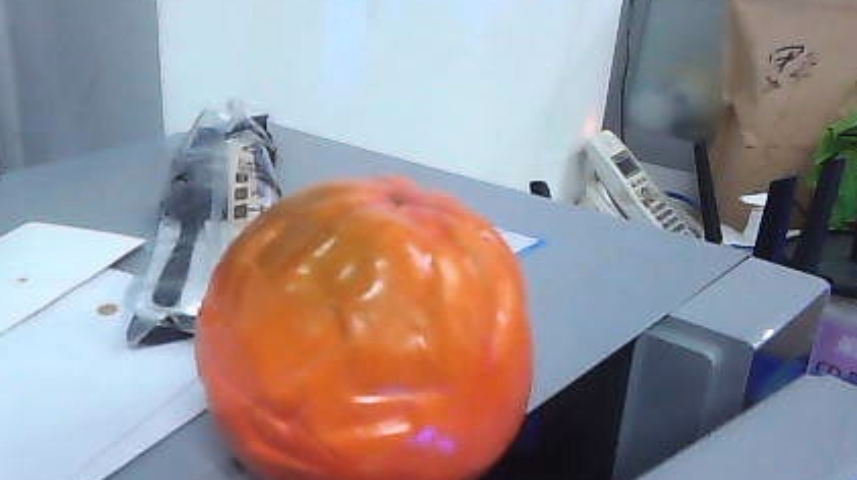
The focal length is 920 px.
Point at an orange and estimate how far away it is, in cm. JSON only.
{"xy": [367, 342], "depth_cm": 18.3}
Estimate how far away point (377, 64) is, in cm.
73.2
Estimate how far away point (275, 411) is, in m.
0.191
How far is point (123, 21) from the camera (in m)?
0.605
